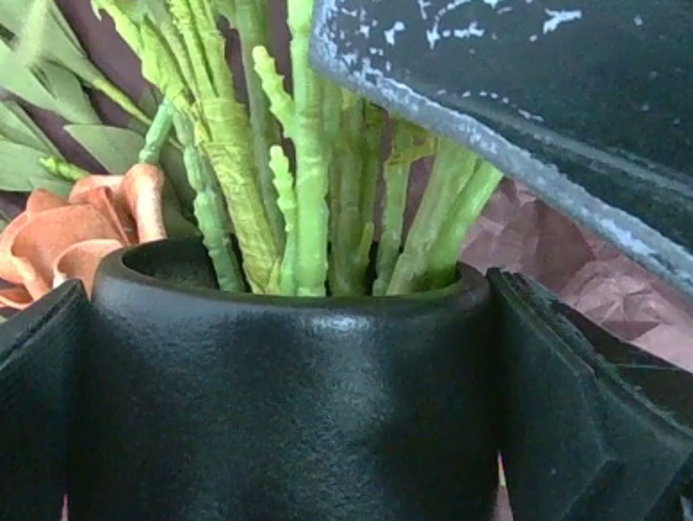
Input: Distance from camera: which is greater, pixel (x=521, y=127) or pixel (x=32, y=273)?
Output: Pixel (x=32, y=273).
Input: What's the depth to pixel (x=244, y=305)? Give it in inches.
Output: 4.1 inches.
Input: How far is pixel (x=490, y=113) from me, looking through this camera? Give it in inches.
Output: 3.3 inches.
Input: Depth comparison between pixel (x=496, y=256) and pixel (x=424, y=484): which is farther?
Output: Pixel (x=496, y=256).
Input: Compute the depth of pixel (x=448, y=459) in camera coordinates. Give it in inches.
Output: 4.5 inches.
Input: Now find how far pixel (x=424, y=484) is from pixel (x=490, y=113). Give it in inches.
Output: 2.2 inches.
